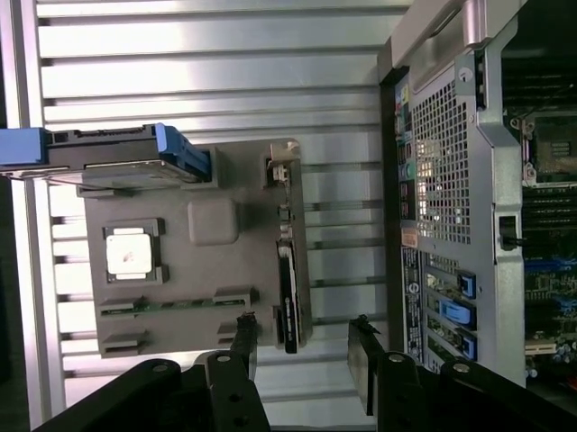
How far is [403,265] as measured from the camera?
35.5cm

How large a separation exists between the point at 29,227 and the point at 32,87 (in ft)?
0.467

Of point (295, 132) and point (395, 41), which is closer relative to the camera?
point (395, 41)

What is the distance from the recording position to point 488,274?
0.209 metres

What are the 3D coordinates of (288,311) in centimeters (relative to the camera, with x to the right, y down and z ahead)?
(0.0, 7.4, 28.7)

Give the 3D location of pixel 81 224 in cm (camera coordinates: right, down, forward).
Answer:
(-21.1, 0.4, 36.0)

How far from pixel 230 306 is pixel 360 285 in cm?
13.6

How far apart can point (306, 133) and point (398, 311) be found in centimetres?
20.5

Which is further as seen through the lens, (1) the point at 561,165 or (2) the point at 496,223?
(1) the point at 561,165

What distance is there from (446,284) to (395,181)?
0.398 feet

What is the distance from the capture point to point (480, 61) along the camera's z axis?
0.215 m

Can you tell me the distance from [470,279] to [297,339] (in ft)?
0.459

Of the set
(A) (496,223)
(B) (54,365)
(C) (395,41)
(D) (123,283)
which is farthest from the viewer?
(B) (54,365)

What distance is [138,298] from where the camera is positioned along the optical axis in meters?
0.349

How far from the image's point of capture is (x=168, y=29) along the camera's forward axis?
35.7 cm

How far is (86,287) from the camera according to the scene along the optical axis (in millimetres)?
362

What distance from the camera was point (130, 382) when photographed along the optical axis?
0.285 feet

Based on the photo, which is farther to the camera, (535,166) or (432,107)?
(535,166)

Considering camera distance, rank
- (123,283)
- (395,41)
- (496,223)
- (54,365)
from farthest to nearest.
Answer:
(54,365)
(123,283)
(395,41)
(496,223)

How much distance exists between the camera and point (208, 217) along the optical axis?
217 mm

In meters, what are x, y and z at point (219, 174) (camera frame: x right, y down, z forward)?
(-0.063, -0.043, 0.328)

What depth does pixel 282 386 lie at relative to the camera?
1.226 ft

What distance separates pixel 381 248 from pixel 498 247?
17.1cm
